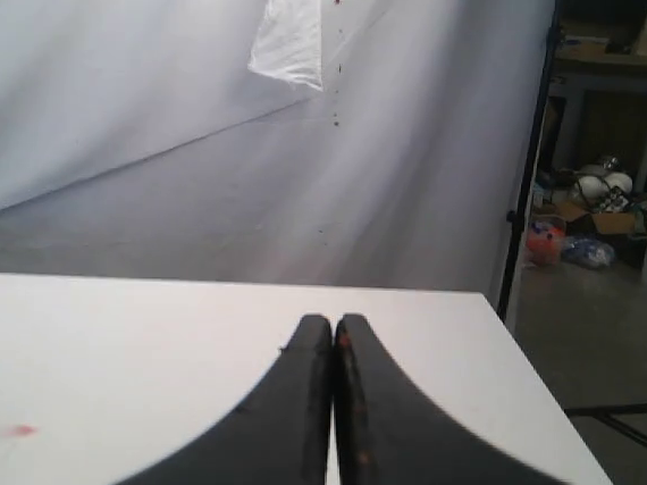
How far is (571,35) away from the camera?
13.703 ft

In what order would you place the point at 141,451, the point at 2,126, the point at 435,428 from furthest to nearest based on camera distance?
the point at 2,126 → the point at 141,451 → the point at 435,428

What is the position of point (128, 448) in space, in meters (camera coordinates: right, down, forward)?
(-0.155, 0.163, 0.454)

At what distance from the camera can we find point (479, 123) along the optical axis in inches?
51.11

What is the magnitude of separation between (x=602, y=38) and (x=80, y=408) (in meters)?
4.68

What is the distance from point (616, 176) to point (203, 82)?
377.4cm

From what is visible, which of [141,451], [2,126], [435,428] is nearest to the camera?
[435,428]

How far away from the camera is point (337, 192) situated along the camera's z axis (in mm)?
1307

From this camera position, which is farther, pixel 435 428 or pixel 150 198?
pixel 150 198

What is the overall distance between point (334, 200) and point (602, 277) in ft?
8.04

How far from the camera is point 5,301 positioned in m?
0.66

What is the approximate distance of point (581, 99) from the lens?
4446mm

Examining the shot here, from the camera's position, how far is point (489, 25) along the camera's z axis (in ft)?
4.04

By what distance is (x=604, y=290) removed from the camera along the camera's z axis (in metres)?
3.01

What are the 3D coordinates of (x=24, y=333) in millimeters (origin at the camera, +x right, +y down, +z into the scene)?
(-314, 95, 597)

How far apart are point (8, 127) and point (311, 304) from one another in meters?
0.77

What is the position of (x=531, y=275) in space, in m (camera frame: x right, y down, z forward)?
(1.151, 0.181, 3.114)

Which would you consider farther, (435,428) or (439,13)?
(439,13)

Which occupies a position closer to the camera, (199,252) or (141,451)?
(141,451)

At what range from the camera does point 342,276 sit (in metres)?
1.37

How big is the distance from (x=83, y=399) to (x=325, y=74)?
0.90m

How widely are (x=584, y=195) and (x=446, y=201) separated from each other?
304.1 centimetres

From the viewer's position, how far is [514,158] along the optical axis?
133.7 cm
